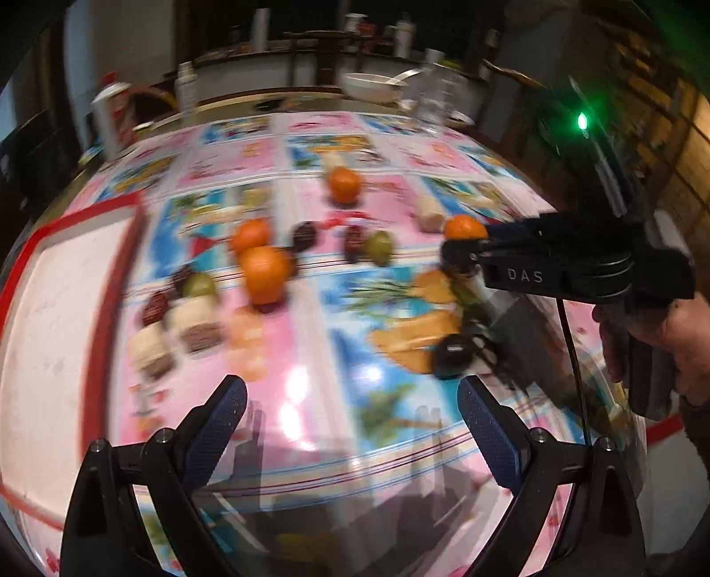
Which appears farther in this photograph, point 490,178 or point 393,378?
point 490,178

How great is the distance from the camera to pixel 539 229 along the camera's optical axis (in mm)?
168

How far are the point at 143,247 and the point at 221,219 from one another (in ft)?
0.268

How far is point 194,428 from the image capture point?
0.233ft

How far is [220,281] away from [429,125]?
0.526 meters

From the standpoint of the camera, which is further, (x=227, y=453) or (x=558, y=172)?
(x=558, y=172)

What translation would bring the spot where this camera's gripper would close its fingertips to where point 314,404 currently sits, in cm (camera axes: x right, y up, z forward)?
(-2.1, -2.3, 1.1)

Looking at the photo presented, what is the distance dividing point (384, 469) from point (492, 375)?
0.095 m

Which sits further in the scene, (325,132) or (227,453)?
(325,132)

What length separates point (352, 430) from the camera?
0.135 metres

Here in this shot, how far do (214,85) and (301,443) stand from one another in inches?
66.63

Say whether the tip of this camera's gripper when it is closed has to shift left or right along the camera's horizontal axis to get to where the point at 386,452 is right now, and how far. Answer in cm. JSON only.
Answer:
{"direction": "right", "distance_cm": 1.8}

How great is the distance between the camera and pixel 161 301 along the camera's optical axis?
5.82 inches

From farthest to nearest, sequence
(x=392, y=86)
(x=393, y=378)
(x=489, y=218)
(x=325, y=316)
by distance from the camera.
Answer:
(x=392, y=86)
(x=489, y=218)
(x=325, y=316)
(x=393, y=378)

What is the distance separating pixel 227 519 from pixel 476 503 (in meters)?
0.136

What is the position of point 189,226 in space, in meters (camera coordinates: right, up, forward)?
(-0.152, 0.069, 0.216)

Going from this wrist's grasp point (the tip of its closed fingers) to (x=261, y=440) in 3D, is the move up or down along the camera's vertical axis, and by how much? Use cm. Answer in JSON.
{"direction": "down", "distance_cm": 4.0}

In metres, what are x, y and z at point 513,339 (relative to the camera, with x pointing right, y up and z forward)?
(0.123, -0.030, 0.182)

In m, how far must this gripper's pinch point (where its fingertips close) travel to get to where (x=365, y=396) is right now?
0.027

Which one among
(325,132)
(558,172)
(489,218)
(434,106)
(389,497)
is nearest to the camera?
(389,497)

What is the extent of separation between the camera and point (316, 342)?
0.165 meters

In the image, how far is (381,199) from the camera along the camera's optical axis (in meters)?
0.267

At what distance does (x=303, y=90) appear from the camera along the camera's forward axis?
709 mm

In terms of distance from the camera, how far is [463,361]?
0.147 metres

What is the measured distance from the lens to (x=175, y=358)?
0.144m

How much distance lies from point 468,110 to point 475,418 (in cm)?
180.9

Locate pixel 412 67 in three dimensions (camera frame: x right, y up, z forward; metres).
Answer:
(0.355, 1.359, 1.144)
